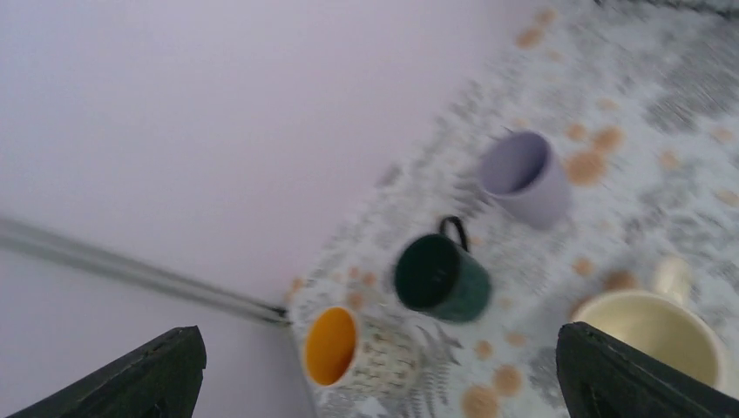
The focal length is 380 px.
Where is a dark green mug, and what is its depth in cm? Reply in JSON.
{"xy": [442, 280], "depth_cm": 47.1}
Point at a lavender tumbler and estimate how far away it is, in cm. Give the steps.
Pixel: (527, 154)
Endpoints: (500, 141), (553, 225)
Apparent size = √((553 − 500)² + (225 − 141)²) = 99 px
Real size ≈ 11.1 cm
Depth = focal length × real size ÷ apparent size = 380 × 11.1 ÷ 99 = 42.6 cm
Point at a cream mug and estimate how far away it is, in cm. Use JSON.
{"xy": [642, 317], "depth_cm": 29.1}
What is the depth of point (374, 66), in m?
0.551
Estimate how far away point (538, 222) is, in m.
0.413
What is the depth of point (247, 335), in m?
0.636
